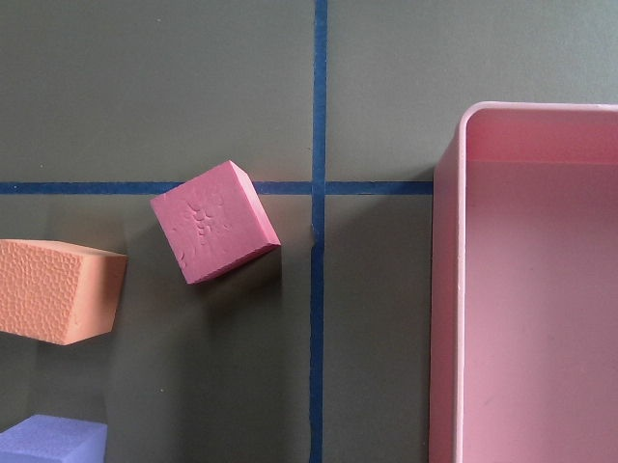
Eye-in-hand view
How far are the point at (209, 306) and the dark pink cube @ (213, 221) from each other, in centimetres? 8.7
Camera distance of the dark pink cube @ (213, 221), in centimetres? 28.9
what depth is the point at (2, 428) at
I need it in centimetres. 35.0
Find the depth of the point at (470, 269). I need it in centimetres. 33.0
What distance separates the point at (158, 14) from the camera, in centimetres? 35.9
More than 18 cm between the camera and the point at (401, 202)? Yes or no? yes
